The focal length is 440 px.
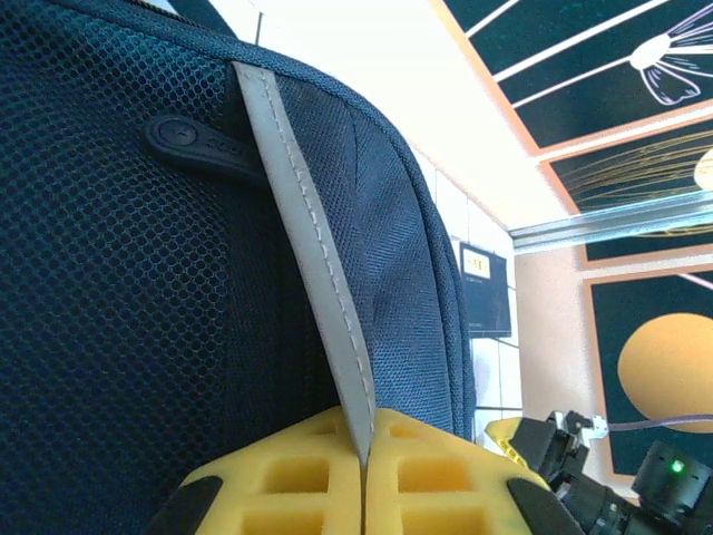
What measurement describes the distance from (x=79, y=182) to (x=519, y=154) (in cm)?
59.6

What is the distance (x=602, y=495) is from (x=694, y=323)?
0.390 m

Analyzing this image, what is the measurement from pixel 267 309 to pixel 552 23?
1.379ft

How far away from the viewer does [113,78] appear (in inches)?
4.01

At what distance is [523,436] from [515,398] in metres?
0.253

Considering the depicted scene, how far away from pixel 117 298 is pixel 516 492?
0.083 m

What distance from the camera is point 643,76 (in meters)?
0.453

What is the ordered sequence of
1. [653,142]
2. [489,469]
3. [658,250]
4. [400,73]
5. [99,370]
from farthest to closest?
[658,250]
[653,142]
[400,73]
[99,370]
[489,469]

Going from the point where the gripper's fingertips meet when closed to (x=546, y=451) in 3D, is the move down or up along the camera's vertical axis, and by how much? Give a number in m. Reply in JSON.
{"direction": "down", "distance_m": 0.152}

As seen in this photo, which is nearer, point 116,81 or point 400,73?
point 116,81

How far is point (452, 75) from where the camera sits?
0.454m

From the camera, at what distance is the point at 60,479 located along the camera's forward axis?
80mm

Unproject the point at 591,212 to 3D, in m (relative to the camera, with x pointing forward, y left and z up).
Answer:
(0.770, -0.416, 0.101)

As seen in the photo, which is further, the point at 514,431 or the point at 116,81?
the point at 514,431

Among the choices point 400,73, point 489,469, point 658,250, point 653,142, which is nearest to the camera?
point 489,469

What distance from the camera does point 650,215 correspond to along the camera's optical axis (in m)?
0.729

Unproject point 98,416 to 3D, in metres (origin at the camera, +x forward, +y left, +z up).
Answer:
(0.087, 0.051, -0.029)

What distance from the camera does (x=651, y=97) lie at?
0.484 m

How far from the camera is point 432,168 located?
1.883 ft

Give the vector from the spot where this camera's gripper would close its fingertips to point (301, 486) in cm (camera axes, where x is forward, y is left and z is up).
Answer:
(-2.1, 1.0, -0.2)

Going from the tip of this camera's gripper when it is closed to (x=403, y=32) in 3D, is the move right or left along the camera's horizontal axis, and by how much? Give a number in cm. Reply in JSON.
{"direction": "right", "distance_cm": 4.4}

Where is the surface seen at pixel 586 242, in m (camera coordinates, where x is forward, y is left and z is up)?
(0.795, -0.421, 0.050)

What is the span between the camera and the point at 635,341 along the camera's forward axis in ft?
2.351

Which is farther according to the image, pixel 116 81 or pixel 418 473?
pixel 116 81

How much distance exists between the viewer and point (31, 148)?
8.9cm

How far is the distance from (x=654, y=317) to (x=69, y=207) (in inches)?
32.67

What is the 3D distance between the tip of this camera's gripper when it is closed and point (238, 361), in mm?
32
